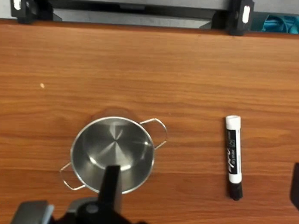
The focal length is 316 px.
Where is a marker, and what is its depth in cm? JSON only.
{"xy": [233, 155], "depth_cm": 43.4}
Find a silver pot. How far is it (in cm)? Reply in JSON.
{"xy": [110, 146], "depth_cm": 43.2}
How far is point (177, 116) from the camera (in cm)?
42.7
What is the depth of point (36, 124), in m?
0.417
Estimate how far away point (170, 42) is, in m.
0.403
